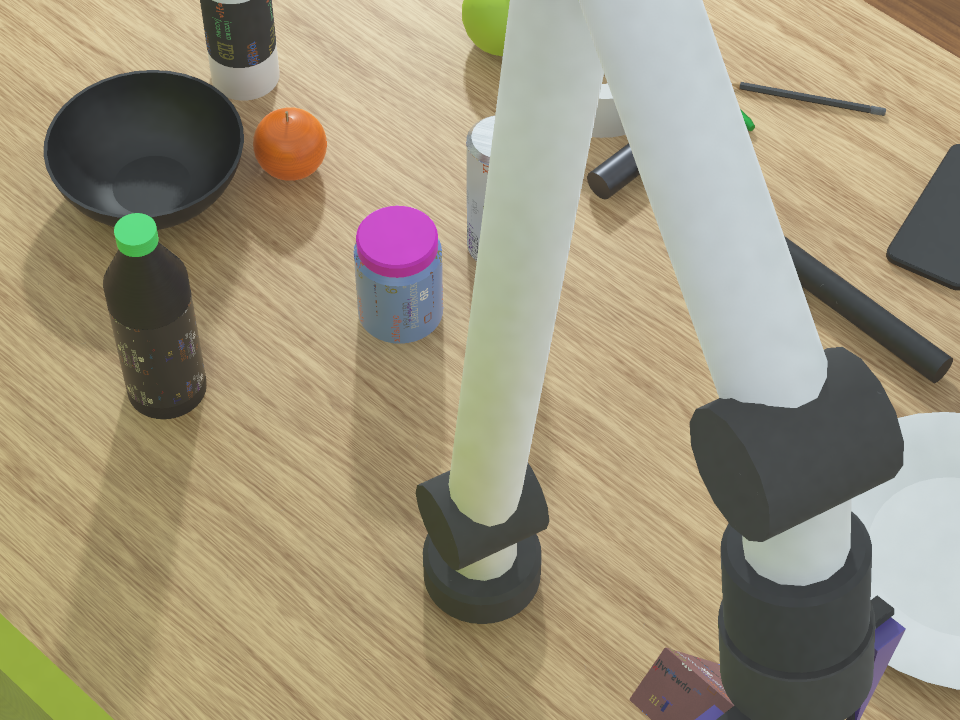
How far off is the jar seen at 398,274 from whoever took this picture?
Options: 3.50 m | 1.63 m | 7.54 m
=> 1.63 m
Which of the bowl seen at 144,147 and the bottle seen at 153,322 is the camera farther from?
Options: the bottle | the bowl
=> the bowl
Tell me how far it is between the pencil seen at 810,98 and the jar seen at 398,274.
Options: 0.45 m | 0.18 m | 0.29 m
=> 0.45 m
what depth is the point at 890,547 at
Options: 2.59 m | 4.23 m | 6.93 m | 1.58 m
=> 1.58 m
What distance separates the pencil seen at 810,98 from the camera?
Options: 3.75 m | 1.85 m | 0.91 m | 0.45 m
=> 1.85 m
